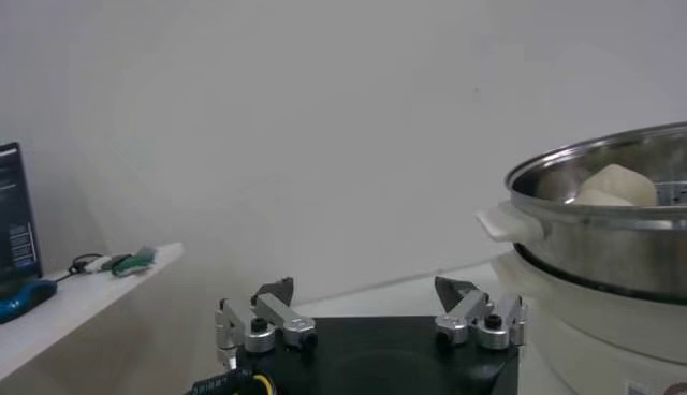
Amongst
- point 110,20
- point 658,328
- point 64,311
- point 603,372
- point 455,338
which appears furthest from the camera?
point 110,20

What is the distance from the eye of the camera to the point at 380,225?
0.680 meters

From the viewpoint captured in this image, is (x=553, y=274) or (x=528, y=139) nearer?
(x=553, y=274)

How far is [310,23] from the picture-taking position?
59.1 centimetres

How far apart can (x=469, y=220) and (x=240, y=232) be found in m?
0.442

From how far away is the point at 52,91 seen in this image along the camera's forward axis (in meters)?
0.630

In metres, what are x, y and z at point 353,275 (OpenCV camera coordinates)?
(0.017, 0.152, 0.708)

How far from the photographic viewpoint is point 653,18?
0.571 m

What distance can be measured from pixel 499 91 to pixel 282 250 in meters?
0.494

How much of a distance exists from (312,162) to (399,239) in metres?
0.223

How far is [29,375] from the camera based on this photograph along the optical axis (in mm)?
787

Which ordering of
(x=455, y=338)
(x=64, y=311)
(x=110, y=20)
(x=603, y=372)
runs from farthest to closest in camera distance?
(x=110, y=20)
(x=64, y=311)
(x=603, y=372)
(x=455, y=338)

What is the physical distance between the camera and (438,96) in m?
0.616

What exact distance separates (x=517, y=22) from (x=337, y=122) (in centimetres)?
34.3

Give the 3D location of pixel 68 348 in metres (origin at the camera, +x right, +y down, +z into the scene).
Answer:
(-0.607, 0.326, 0.765)

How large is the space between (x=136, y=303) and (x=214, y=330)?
17.0 cm

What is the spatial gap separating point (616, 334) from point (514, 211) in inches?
5.06

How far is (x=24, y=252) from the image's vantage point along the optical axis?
58.0 centimetres

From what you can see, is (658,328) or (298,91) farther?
(298,91)

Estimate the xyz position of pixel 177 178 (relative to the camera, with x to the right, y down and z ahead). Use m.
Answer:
(-0.317, -0.039, 0.665)

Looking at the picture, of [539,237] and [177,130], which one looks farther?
[177,130]

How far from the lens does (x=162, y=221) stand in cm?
68.7

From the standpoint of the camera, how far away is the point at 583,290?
0.287 metres
